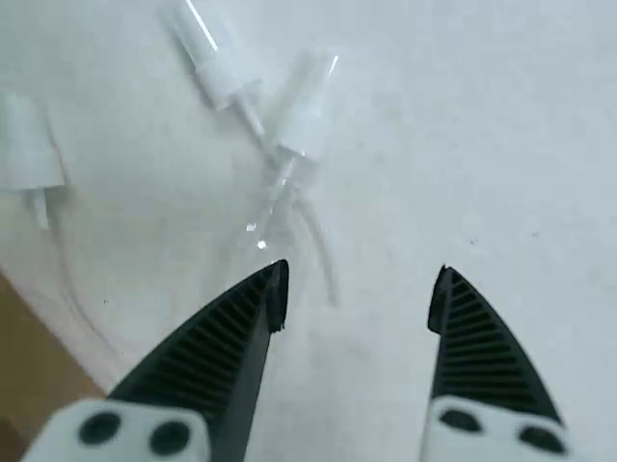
Operator: Do you think point (65, 352) or point (90, 409) is closer to the camera?
a. point (65, 352)
b. point (90, 409)
Robot: b
Operator: What's the camera's distance to point (324, 221)?
a. 11 centimeters
b. 21 centimeters
Robot: b
Operator: Give me the depth of point (48, 390).
a. 28 centimeters
b. 20 centimeters
Robot: b
Operator: Give me the depth of point (518, 326).
a. 13 centimeters
b. 37 centimeters
c. 62 centimeters
d. 22 centimeters
Robot: d
Operator: Say how far point (469, 116) is from point (90, 409).
a. 9 centimeters
b. 4 centimeters
c. 19 centimeters
d. 38 centimeters
Robot: c
Operator: How far is point (152, 326) from where the picture was taken?
a. 66 centimeters
b. 13 centimeters
c. 39 centimeters
d. 22 centimeters
Robot: d
